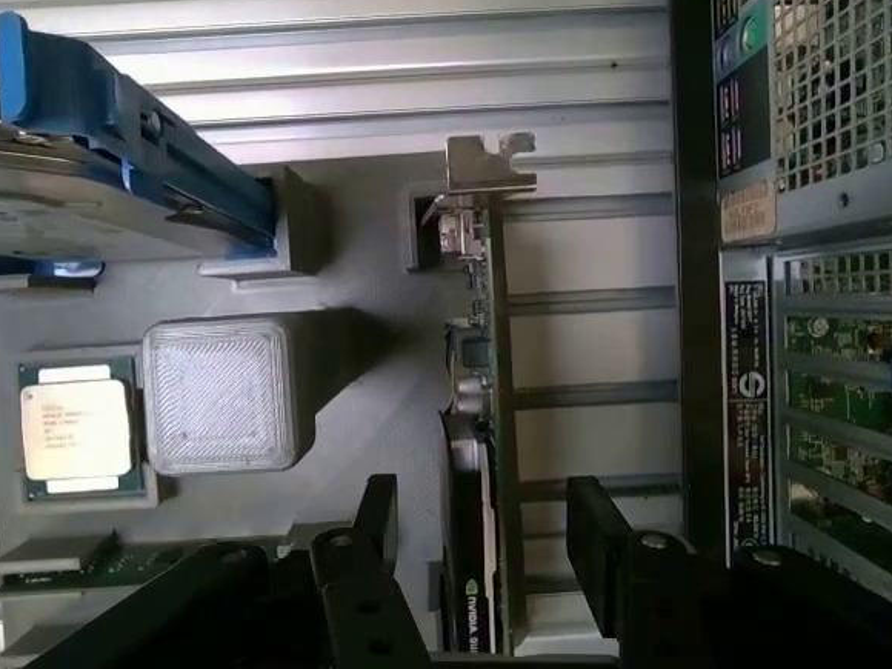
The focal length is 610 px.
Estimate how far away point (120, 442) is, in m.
0.234
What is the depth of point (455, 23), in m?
0.254
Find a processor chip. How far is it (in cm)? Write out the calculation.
Position in the image: (74, 422)
Opposite edges: (23, 433), (129, 426)
Apparent span = √((129 − 23)² + (433 − 426)²) = 106 px
Real span ≈ 4.1 cm
Distance from the camera = focal length × real span / apparent span = 610 × 4.1 / 106 = 23.6 cm
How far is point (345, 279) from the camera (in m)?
0.250
